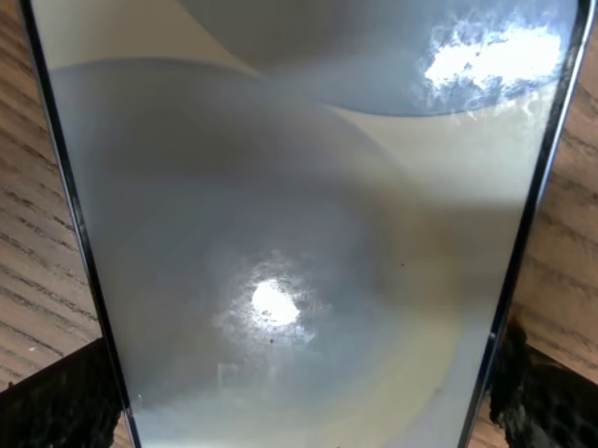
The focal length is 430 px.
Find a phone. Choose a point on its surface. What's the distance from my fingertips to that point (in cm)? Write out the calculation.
Where the fingertips would meet: at (311, 362), depth ≈ 9.5 cm
Phone: at (303, 197), depth ≈ 7.5 cm
Forward = object depth - fingertip depth = 7.5 - 9.5 = -2.0 cm
Right of the fingertips ≈ -0.1 cm
Down from the fingertips ≈ -3.6 cm
Total distance = √(forward² + right² + down²) = √((-2.0)² + (-0.1)² + (-3.6)²) = 4.1 cm
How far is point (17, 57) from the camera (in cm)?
6.8
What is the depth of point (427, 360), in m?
0.09
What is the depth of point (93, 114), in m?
0.07
